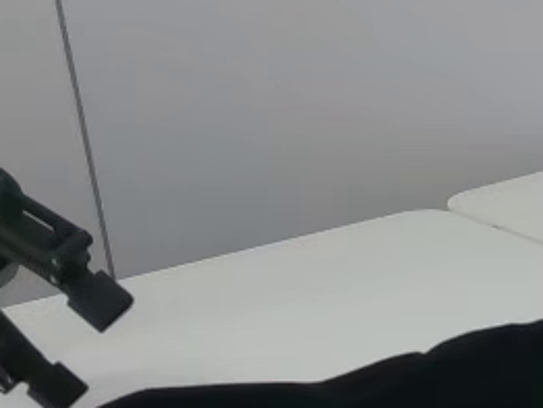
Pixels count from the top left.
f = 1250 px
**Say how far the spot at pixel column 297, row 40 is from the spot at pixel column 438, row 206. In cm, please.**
about 16.7 cm

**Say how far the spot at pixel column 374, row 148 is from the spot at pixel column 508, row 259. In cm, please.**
about 17.6 cm

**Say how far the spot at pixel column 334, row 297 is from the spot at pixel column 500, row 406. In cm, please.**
about 20.7 cm

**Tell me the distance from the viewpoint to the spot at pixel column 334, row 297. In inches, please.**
about 28.3 in

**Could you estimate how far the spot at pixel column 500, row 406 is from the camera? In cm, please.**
about 52.5 cm

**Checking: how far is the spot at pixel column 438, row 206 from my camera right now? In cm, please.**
about 91.8 cm

